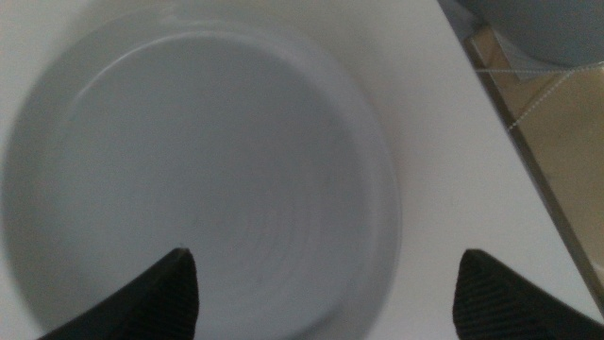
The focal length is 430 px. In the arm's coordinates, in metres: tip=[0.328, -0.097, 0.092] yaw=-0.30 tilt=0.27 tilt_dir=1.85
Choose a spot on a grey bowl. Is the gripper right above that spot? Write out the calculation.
Grey bowl: at (189, 179)
Spot straight below the gripper: (343, 209)
Gap right in the picture: about -0.077 m
Gap up in the picture: about 0.012 m
Picture right, in the arm's axes = (cos(yaw), sin(yaw)) = (cos(-0.30), sin(-0.30)) = (0.955, -0.296)
Picture up, in the arm's axes = (-sin(yaw), cos(yaw)) = (0.296, 0.955)
Move = gap right * picture right + gap up * picture up = -0.077 * (0.955, -0.296) + 0.012 * (0.296, 0.955) = (-0.070, 0.034) m
Goal = tip + move = (0.328, -0.097) + (-0.070, 0.034) = (0.258, -0.063) m
Length of the move = sqrt((-0.070)^2 + 0.034^2) = 0.078 m
Lined up (within 0.02 m)? 0.078 >= 0.02, so no
